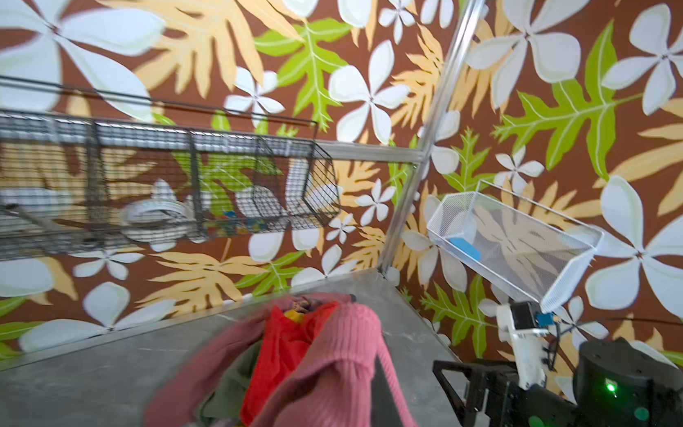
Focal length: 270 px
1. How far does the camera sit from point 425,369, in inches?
Maybe 25.7in.
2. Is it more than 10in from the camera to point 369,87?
yes
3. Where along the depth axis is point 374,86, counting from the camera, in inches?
Looks like 24.4in.
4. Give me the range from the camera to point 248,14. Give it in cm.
Its depth is about 44.4cm.
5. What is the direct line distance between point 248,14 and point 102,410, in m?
Approximately 0.635m.
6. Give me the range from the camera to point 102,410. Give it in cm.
46.6cm or so.
